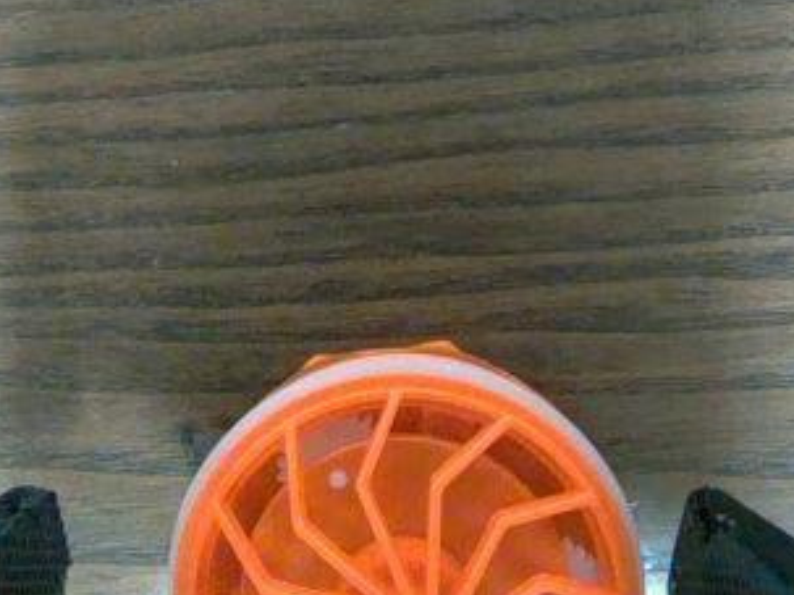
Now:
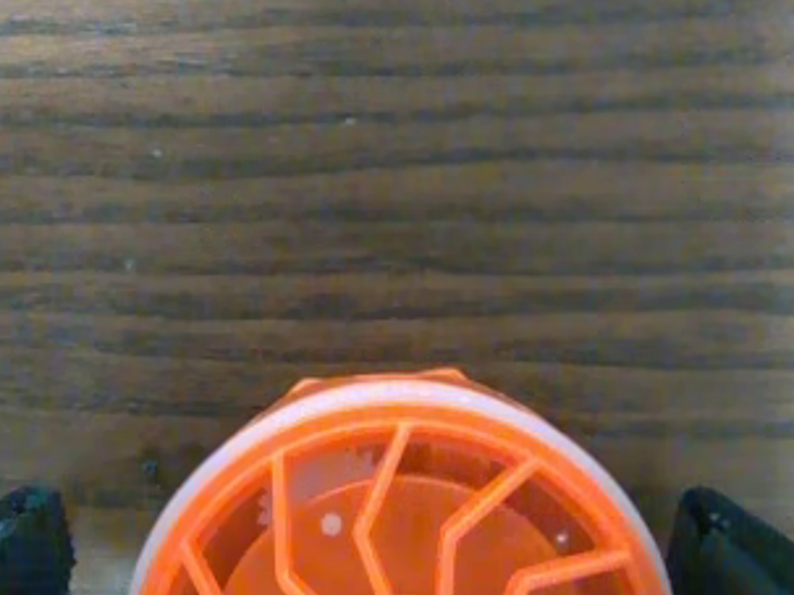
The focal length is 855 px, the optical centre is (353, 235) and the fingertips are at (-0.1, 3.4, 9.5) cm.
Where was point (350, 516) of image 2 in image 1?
[353, 471]
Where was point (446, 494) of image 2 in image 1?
[434, 449]
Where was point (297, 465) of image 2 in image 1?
[307, 430]
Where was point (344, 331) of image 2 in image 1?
[348, 311]
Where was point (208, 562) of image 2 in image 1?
[236, 515]
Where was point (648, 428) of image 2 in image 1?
[621, 385]
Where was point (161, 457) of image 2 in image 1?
[193, 429]
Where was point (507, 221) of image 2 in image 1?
[488, 206]
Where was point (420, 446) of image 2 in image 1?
[413, 410]
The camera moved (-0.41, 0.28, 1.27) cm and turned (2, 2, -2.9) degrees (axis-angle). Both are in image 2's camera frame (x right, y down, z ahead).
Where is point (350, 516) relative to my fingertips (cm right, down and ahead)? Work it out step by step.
Same point in image 1: (353, 471)
Lens distortion: small
With the camera's turn undone = (353, 471) rotated by (-2, -2, 2.9) degrees = (310, 503)
Disparity in x = 310 − 350 = -40 px
Pixels from centre = 310 − 353 = -43 px
Depth = (focal length × move right − pixels from centre × move ahead) ÷ disparity = (855 × (-0.41) − (-43) × 1.27) ÷ (-40) = (-350.55 − (-54.61)) ÷ (-40) = -295.94 ÷ (-40) = 7.4 cm
Right of the camera = (x − centre x) × depth ÷ focal length = (350 − 353) × 7.4 ÷ 855 = 0.0 cm
Down from the camera = (y − centre y) × depth ÷ focal length = (516 − 235) × 7.4 ÷ 855 = 2.4 cm
Offset = (right, down, depth) − fingertips = (0.0, 2.4, 7.4) − (-0.1, 3.4, 9.5) = (0.1, -1.0, -2.1) cm
Between the fingers? maybe
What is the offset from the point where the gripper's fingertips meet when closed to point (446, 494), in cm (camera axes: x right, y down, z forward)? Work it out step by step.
Same point in image 1: (434, 449)
Lens distortion: small
With the camera's turn undone = (434, 449) rotated by (-2, -2, 2.9) degrees = (393, 484)
Disparity in x = 393 − 446 = -53 px
Pixels from centre = 393 − 353 = 40 px
Depth = (focal length × move right − pixels from centre × move ahead) ÷ disparity = (855 × (-0.41) − 40 × 1.27) ÷ (-53) = (-350.55 − 50.8) ÷ (-53) = -401.35 ÷ (-53) = 7.6 cm
Right of the camera = (x − centre x) × depth ÷ focal length = (446 − 353) × 7.6 ÷ 855 = 0.8 cm
Down from the camera = (y − centre y) × depth ÷ focal length = (494 − 235) × 7.6 ÷ 855 = 2.3 cm
Offset = (right, down, depth) − fingertips = (0.8, 2.3, 7.6) − (-0.1, 3.4, 9.5) = (0.9, -1.1, -1.9) cm
Between the fingers? no
